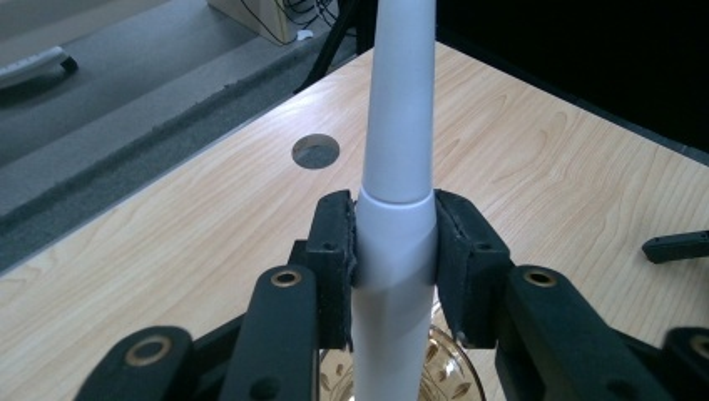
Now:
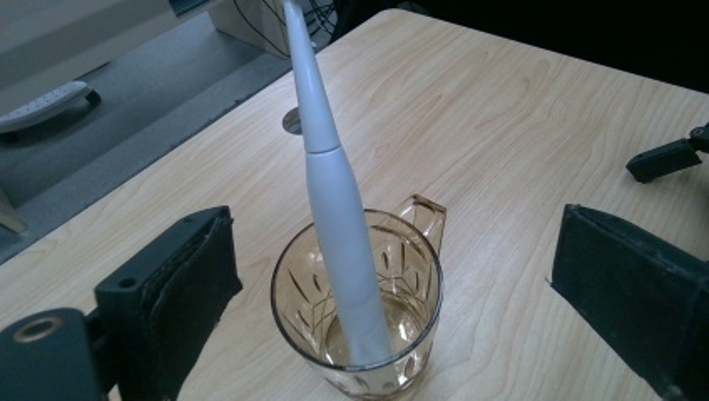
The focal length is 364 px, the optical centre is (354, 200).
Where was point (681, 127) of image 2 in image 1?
[692, 206]
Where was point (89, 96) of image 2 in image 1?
[65, 62]
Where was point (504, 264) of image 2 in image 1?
hidden
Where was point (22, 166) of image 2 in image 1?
out of view
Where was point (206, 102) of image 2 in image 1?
[194, 84]
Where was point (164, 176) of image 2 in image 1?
[163, 202]
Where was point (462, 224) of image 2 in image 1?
hidden
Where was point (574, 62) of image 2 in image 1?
[591, 118]
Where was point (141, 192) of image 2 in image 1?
[136, 219]
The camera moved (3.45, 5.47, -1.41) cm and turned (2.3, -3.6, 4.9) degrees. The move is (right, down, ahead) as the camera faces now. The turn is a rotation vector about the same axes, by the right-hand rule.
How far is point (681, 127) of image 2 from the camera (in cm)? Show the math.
Match in image 1: (692, 206)
Lens distortion: small
Corrected for the turn = (692, 206) rotated by (-2.3, 3.6, -4.9) degrees = (737, 190)
Shift in y = 190 - 127 = 63 px
Pixels from centre = 190 - 200 = -10 px
Depth = (focal length × move down - pixels from centre × move ahead) / shift = (364 × 5.47 - (-10) × (-1.41)) / 63 = (1991.08 - 14.1) / 63 = 1976.98 / 63 = 31.4 cm
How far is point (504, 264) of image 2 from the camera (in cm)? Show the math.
Match in image 1: hidden, so can't triangulate
Depth by eye ≈ 26.2 cm
